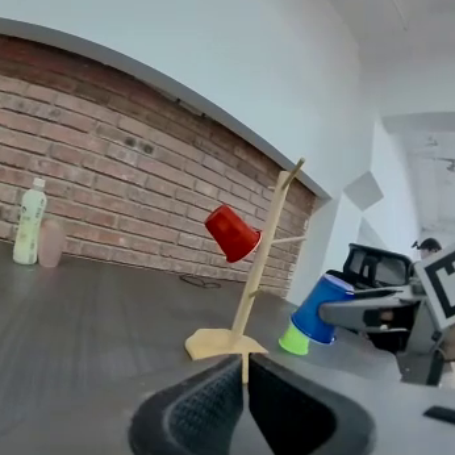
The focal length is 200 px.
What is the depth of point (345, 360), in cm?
42.4
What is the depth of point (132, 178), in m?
0.653
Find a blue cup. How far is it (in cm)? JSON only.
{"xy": [328, 288], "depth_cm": 23.7}
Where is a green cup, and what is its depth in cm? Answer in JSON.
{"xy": [293, 342], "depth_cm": 41.8}
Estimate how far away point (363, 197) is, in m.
1.270
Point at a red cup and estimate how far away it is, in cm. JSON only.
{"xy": [234, 237], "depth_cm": 29.7}
